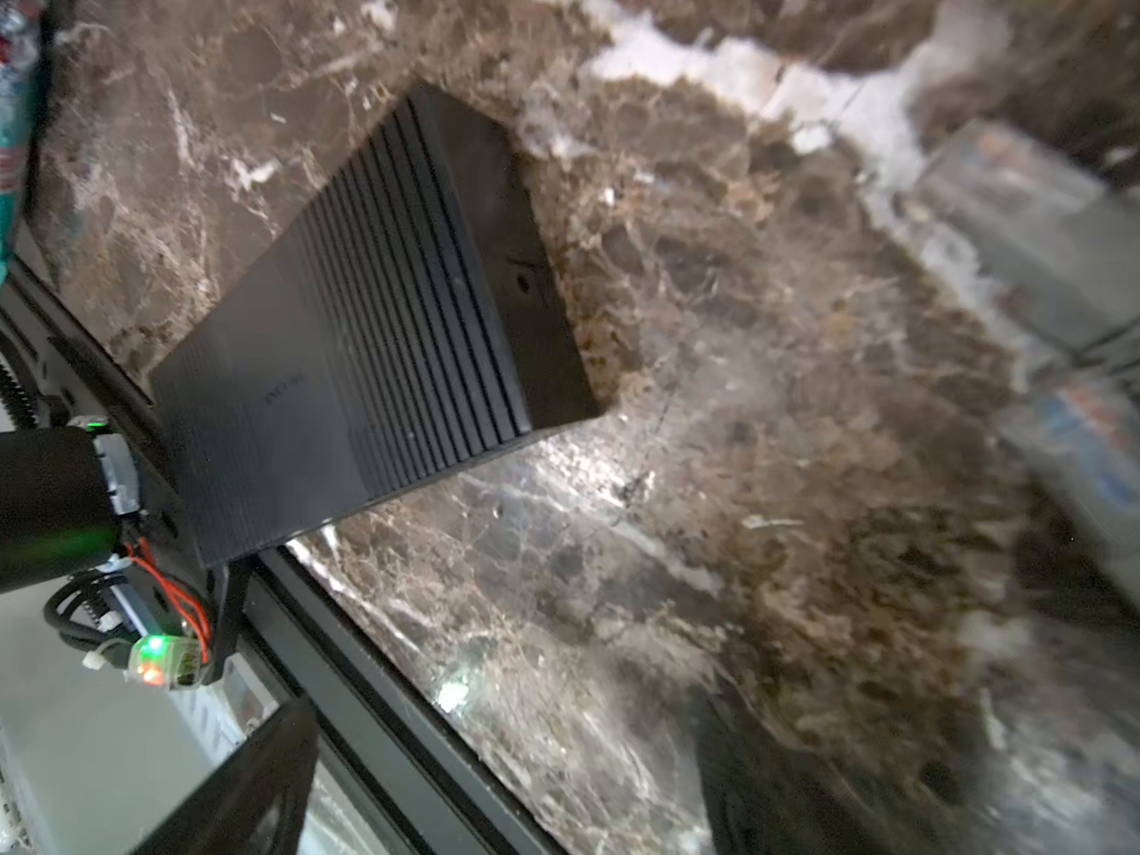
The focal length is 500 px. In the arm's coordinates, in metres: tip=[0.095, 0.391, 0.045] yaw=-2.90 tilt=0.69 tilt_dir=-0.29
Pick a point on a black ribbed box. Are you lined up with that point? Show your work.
Black ribbed box: at (384, 359)
Going straight down, the gripper lands at: (581, 648)
Offset right in the image ≈ -0.034 m
Offset up in the image ≈ 0.064 m
Image right, in the arm's axes = (cos(yaw), sin(yaw)) = (cos(-2.90), sin(-2.90)) = (-0.971, -0.239)
Image up, in the arm's axes = (-sin(yaw), cos(yaw)) = (0.239, -0.971)
Move = offset right × image right + offset up × image up = -0.034 × (-0.971, -0.239) + 0.064 × (0.239, -0.971) = (0.048, -0.054) m
Goal = tip + move = (0.095, 0.391) + (0.048, -0.054) = (0.143, 0.337) m
Length of the move = √(0.048² + (-0.054)²) = 0.072 m
Lined up (within 0.02 m)? 0.072 ≥ 0.02, so no
